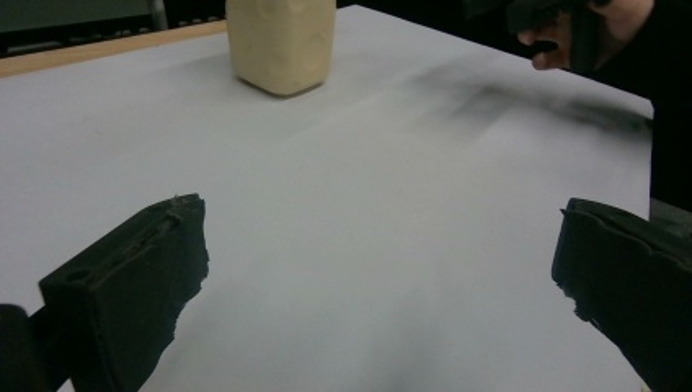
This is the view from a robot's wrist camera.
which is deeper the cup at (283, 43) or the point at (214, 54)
point at (214, 54)
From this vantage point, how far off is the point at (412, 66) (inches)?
18.1
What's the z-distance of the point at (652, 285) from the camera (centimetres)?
6.3
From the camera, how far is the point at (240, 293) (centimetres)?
18.2
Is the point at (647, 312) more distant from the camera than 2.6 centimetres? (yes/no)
Yes
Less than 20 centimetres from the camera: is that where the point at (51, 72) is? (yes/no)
No
